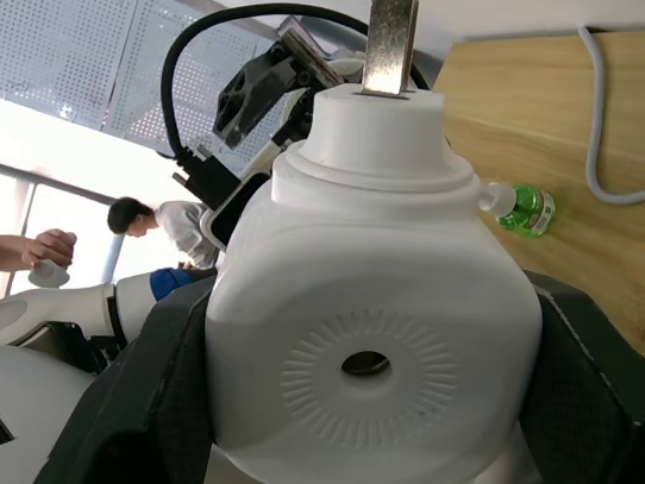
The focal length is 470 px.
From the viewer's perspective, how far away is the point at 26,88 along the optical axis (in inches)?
45.24

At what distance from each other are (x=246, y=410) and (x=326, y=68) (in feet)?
0.539

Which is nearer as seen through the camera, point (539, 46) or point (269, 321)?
point (269, 321)

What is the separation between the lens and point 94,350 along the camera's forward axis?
0.311 meters

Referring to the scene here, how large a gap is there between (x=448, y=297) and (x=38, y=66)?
4.463 ft

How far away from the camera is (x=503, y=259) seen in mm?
73

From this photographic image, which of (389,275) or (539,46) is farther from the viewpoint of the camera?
(539,46)

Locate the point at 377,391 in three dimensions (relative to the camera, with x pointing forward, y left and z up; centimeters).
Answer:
(8.0, -0.9, -2.6)

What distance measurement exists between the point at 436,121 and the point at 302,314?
3.6 cm

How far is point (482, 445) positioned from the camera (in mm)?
83

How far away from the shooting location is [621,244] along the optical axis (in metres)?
0.337

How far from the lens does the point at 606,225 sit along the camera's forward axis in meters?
0.353

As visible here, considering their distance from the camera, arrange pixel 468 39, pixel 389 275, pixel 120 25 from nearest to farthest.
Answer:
pixel 389 275 < pixel 468 39 < pixel 120 25

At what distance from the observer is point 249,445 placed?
8.3cm

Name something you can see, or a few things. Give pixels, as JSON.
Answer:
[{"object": "person", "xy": [157, 221]}]

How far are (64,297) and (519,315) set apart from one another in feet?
1.131

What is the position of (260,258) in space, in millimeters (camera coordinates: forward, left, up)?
(69, 9, -2)

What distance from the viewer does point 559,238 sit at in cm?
39.1
